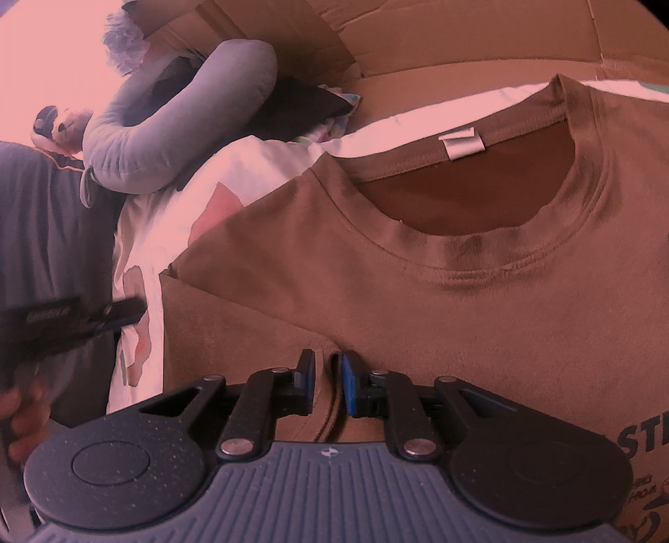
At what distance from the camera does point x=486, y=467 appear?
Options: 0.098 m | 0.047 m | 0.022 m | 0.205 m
0.047 m
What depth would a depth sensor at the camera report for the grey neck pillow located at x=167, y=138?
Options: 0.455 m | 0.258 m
0.258 m
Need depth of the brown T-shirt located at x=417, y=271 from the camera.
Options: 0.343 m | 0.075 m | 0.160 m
0.160 m
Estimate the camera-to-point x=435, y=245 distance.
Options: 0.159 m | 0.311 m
0.159 m
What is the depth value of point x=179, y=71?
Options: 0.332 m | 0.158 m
0.332 m
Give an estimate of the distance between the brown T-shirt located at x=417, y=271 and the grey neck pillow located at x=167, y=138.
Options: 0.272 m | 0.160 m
0.272 m
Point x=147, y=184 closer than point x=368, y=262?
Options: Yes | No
No
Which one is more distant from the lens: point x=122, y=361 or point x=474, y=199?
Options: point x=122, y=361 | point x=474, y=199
point x=122, y=361
